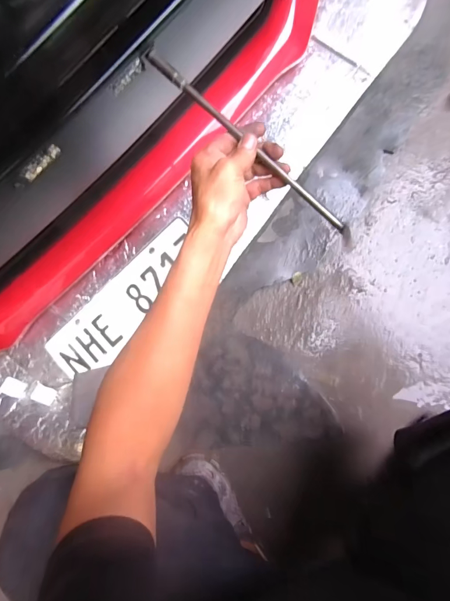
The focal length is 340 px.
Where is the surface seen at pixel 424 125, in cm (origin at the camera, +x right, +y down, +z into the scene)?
(38.6, -33.8, 66.7)

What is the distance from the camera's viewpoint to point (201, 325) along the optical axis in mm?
368

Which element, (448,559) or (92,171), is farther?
(92,171)

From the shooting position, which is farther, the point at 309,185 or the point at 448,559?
the point at 309,185

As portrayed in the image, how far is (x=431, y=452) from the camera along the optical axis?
0.32 meters

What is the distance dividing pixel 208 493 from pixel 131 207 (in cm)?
53.0

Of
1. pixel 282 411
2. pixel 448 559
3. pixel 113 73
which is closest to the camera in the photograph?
pixel 448 559

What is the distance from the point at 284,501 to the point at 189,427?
21.9 centimetres

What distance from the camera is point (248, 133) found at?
38.5cm

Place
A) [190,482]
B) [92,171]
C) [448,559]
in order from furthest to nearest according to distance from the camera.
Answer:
[190,482] → [92,171] → [448,559]

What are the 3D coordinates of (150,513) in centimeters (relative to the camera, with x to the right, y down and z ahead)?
(-6.7, 19.1, 30.9)

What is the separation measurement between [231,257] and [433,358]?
0.42 meters

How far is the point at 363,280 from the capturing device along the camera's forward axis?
661mm

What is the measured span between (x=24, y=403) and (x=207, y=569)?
49.9cm

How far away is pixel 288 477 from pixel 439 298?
43.4cm

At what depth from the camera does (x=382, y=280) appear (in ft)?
2.15

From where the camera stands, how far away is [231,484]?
0.65 metres

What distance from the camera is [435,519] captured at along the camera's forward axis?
12.02 inches

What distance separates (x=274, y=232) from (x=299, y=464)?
442 mm

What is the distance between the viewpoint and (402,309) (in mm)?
648

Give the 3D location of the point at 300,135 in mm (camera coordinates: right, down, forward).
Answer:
(148, -322, 674)

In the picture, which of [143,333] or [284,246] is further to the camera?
[284,246]

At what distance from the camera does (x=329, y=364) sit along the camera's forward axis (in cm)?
66.2
